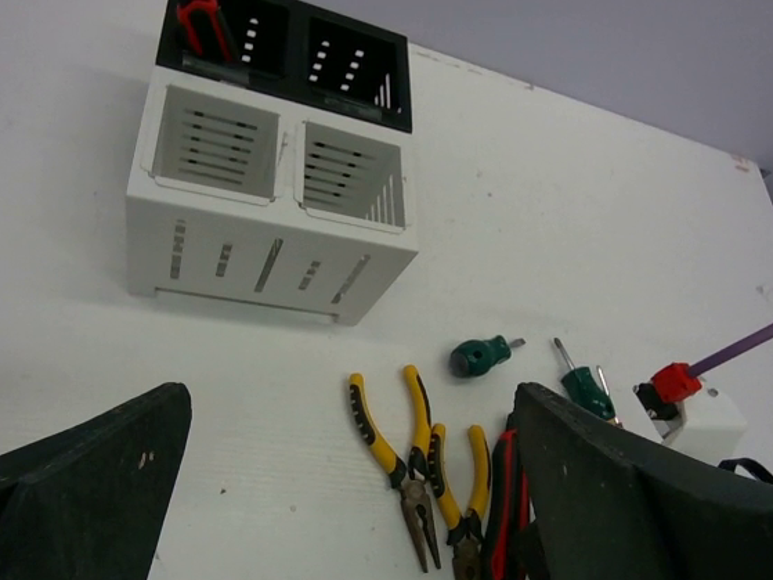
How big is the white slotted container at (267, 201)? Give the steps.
Actual size ~ 18.1 cm
Edge pixels: (130, 176), (417, 235)
Apparent size = sqrt((417 - 130)**2 + (235 - 176)**2) = 293 px
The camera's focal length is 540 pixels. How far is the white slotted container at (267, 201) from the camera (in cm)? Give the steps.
Distance from the camera = focal length * actual size / apparent size = 540 * 18.1 / 293 = 33.4 cm
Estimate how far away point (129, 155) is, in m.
0.457
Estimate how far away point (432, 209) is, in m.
0.560
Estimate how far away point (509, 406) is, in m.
0.501
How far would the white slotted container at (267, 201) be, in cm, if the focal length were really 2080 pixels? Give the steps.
Distance from the camera = focal length * actual size / apparent size = 2080 * 18.1 / 293 = 128.5 cm
